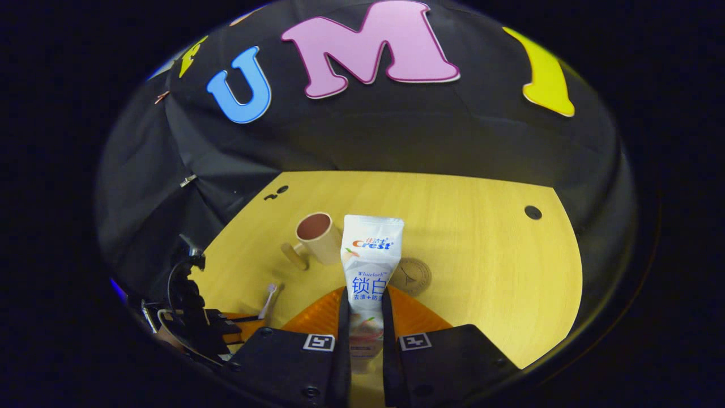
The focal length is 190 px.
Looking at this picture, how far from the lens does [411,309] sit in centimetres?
9.9

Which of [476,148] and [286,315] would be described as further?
[476,148]

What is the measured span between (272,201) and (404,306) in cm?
65.9

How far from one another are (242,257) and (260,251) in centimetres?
7.3

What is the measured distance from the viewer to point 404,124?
405 mm

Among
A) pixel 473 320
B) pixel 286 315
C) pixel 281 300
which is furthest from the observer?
pixel 281 300

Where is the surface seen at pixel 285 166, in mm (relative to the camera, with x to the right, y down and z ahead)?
(-345, -211, 735)

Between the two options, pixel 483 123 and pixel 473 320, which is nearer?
pixel 473 320

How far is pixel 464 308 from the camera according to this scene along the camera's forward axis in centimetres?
23.2

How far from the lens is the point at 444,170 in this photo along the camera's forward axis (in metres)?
0.502

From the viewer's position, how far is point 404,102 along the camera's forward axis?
0.348 meters

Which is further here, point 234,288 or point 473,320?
point 234,288

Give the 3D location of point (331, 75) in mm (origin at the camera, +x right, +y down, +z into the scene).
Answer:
(-75, -354, 310)

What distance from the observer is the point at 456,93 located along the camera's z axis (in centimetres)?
28.0

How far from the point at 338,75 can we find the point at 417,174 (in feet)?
1.338

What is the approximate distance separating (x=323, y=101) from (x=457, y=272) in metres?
0.543

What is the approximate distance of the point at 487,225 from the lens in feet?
1.141

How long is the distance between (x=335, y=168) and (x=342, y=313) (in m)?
0.614

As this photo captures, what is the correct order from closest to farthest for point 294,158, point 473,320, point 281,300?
point 473,320 < point 281,300 < point 294,158

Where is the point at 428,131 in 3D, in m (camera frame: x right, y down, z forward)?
(0.164, -0.221, 0.401)

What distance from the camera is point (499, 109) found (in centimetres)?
26.2

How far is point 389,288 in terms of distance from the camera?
13.0 centimetres

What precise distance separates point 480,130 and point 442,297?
425 millimetres
